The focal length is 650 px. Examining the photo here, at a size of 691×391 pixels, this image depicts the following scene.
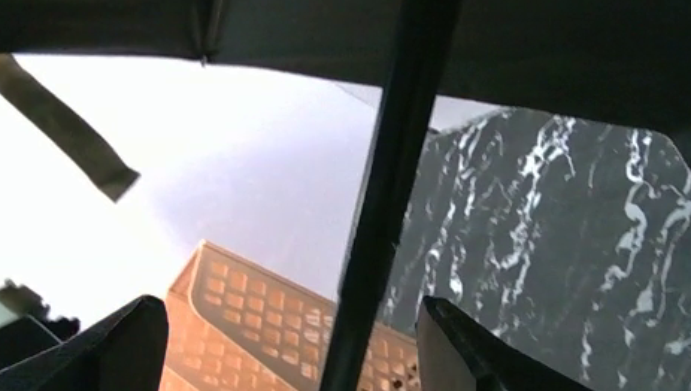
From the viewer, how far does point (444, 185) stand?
2.767ft

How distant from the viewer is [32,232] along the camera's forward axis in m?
0.735

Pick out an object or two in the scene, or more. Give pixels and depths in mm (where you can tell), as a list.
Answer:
- organizer (233, 346): 552 mm
- flat strap (54, 123)
- shaft (382, 199): 126 mm

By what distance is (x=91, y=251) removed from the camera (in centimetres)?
76.3

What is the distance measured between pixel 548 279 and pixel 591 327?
0.077 metres

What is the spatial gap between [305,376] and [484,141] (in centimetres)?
39.2

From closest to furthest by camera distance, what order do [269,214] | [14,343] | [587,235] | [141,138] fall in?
[14,343] → [587,235] → [141,138] → [269,214]

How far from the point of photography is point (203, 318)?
541mm

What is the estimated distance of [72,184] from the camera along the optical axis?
763 mm

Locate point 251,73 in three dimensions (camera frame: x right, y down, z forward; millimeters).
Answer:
(-129, -165, 890)

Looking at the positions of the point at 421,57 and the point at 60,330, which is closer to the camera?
the point at 421,57

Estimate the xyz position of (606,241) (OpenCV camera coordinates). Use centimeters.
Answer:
(22.3, 4.0, 55.8)

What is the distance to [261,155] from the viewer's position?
2.889 ft

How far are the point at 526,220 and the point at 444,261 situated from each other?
127 mm

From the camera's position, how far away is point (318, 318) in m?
0.622

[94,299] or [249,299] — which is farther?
[94,299]

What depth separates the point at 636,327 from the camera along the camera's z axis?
0.487 m

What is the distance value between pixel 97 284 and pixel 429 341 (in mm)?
707
